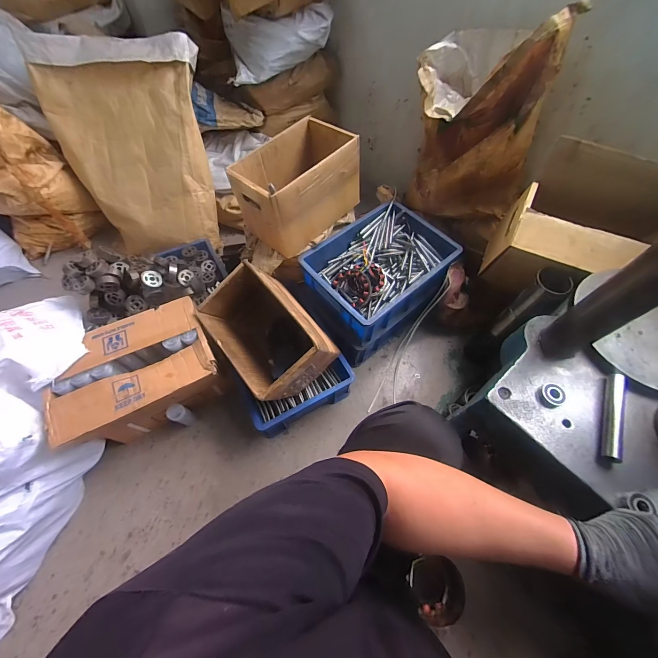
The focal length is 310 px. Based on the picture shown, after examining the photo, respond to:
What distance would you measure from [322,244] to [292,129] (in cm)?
32.2

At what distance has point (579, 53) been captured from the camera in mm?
756

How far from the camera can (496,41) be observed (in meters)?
0.81

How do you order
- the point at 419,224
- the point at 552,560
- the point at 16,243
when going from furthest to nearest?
the point at 16,243 → the point at 419,224 → the point at 552,560

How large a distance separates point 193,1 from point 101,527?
68.13 inches

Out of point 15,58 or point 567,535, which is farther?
point 15,58

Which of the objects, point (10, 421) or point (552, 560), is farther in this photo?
point (10, 421)

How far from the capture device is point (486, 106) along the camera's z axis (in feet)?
2.65

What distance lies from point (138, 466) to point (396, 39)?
160.5cm

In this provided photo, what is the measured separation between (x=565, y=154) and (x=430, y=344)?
0.64m

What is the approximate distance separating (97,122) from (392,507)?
1447 mm

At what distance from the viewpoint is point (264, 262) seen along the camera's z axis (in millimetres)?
900

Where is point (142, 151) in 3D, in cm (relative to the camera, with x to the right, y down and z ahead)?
(-65.2, -61.9, 107.1)

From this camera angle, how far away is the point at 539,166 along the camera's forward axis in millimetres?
835

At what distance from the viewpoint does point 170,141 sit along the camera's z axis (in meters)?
1.04

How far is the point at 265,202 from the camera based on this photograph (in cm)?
75.5

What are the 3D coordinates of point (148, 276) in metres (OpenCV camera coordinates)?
(-0.525, -0.152, 0.892)

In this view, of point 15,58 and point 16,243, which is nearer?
point 15,58

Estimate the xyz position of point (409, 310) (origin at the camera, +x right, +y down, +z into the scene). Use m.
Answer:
(0.258, -0.060, 0.988)

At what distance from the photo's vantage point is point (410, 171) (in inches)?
50.81

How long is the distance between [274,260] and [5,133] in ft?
3.06

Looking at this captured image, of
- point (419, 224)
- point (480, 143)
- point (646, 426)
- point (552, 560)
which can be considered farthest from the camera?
point (419, 224)

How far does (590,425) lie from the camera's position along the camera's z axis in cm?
51.0
